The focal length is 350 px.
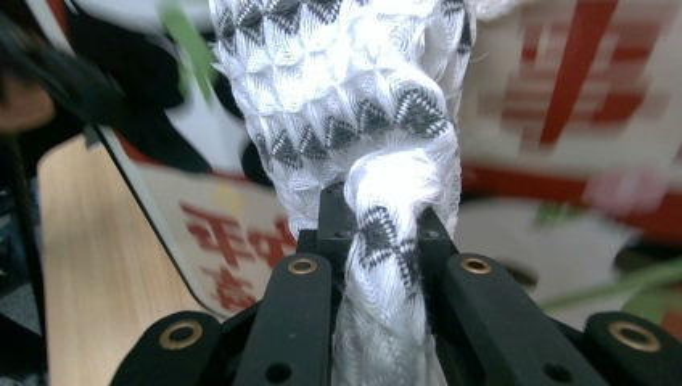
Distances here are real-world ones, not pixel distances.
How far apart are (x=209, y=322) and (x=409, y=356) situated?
4.0 cm

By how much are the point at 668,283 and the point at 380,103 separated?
135 mm

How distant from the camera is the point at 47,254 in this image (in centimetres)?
36.0

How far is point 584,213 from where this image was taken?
0.121 m

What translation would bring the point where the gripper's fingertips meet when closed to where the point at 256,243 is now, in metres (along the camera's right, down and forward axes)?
(-0.057, 0.023, 0.092)

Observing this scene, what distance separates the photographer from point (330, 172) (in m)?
0.087

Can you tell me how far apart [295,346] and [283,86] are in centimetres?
5.6

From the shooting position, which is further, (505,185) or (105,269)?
(105,269)

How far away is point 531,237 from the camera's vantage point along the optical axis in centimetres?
13.5

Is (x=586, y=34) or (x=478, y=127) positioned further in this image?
(x=478, y=127)

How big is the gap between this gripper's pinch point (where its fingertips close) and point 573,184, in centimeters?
6.9

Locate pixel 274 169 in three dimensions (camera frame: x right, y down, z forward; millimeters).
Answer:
(-18, -6, 94)

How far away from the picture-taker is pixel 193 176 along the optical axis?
185mm

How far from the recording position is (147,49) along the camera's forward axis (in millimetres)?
142

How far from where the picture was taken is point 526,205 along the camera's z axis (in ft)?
0.415

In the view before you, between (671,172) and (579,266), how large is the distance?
4.8 cm

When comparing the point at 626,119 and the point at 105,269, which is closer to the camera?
the point at 626,119

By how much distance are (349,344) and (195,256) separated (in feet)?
0.635

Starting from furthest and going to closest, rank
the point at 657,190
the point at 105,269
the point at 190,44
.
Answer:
the point at 105,269 > the point at 190,44 > the point at 657,190

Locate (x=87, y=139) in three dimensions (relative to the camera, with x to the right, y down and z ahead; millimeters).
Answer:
(-329, -70, 453)

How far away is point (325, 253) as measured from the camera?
78 millimetres

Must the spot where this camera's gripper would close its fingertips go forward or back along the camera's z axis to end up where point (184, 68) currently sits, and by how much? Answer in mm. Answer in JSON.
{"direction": "forward", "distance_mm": 30}

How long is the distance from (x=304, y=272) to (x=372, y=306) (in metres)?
0.015

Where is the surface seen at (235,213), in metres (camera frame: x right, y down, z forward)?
(-0.057, 0.011, 0.192)

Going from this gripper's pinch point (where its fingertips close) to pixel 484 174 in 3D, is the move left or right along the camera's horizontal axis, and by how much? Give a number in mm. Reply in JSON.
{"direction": "right", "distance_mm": 43}

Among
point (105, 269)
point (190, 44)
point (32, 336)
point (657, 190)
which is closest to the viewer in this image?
point (657, 190)

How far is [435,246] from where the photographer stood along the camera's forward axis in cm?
7.5
